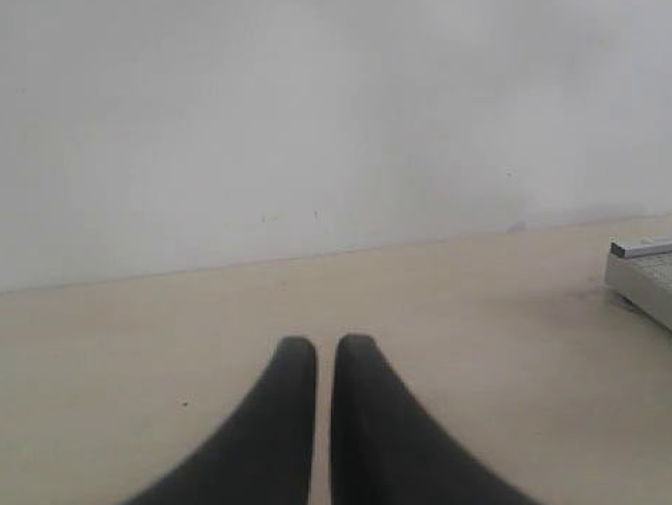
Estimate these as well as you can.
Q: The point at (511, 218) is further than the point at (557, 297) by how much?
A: The front-to-back separation from the point at (557, 297) back to the point at (511, 218) is 13.0 centimetres.
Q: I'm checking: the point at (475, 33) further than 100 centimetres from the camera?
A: no
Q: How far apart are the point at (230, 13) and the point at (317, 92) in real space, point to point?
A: The distance of the point at (230, 13) from the point at (317, 92) is about 10.4 centimetres.
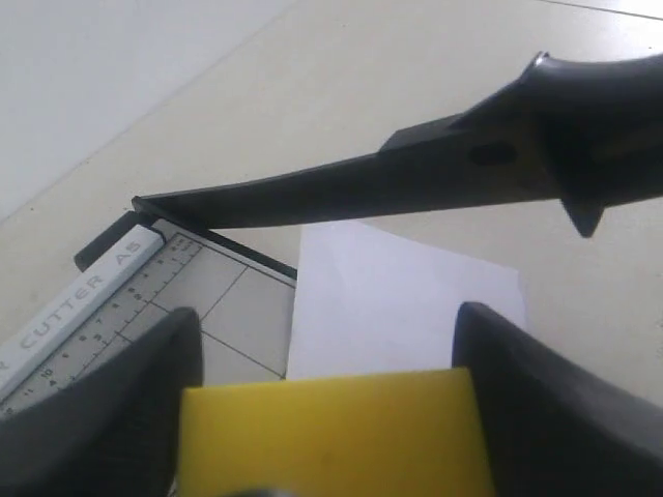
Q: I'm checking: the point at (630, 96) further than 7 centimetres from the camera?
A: yes
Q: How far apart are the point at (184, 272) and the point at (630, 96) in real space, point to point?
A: The distance of the point at (184, 272) from the point at (630, 96) is about 22.1 centimetres.
